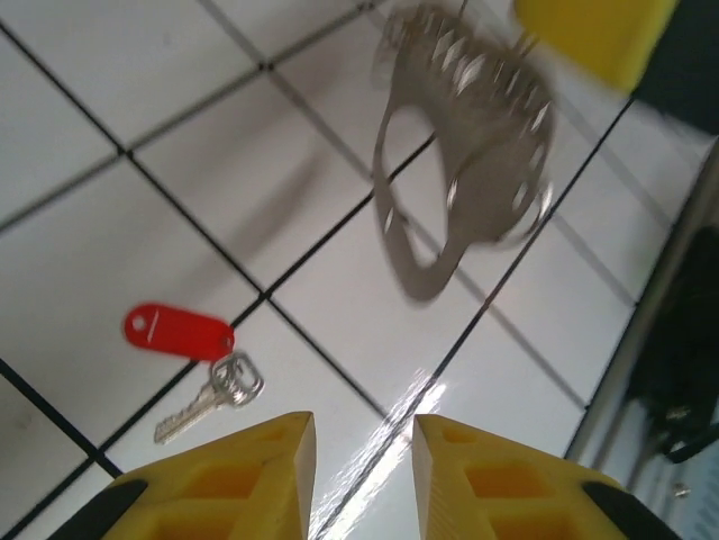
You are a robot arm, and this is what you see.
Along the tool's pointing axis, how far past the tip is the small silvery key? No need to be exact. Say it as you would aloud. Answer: four inches
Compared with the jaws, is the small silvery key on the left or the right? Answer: left
